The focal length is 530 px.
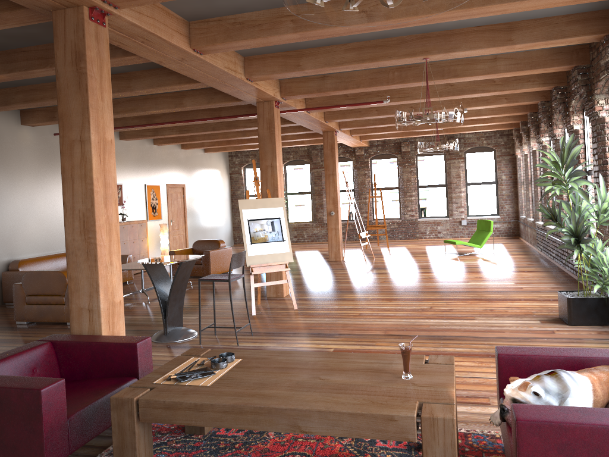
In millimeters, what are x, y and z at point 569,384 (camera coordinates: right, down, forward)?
(1258, 857, 2501)

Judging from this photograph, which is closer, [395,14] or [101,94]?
[395,14]

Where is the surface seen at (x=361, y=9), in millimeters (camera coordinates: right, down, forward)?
(265, -896, 2432)

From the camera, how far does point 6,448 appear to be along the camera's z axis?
2.88m

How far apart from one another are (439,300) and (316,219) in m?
10.4

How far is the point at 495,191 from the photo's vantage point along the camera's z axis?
16.2 m

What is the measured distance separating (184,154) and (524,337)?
11.8 meters

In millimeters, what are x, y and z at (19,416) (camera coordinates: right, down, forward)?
(-1538, 1145, 2847)

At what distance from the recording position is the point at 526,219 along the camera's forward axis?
559 inches

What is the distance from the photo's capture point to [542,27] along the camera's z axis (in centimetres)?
581

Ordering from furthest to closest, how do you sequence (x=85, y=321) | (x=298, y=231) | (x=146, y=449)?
(x=298, y=231), (x=85, y=321), (x=146, y=449)

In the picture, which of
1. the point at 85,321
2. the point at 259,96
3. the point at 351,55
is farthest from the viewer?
the point at 259,96

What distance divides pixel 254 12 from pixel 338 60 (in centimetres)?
156

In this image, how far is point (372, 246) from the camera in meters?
15.6

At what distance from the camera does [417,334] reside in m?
5.73

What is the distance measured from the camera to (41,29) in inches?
211

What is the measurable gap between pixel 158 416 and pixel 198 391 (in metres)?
0.23

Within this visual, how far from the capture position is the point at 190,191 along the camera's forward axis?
614 inches

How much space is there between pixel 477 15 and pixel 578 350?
3.13 meters

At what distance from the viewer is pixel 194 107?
8.67 metres

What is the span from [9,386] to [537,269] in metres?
9.08

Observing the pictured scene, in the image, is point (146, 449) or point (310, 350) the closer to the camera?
point (146, 449)

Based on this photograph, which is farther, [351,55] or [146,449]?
[351,55]
